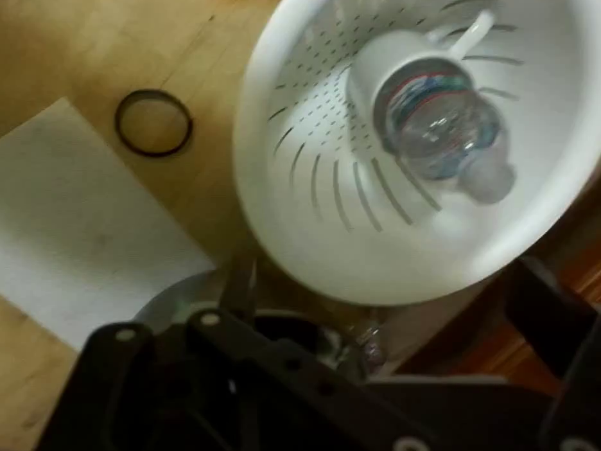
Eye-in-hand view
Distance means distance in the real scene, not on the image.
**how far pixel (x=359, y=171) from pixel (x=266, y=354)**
0.337 m

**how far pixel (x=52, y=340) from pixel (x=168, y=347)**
0.445 m

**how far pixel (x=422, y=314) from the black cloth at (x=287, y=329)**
0.210 m

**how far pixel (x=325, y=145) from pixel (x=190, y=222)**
0.152 m

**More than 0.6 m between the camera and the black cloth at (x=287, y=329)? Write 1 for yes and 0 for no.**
0

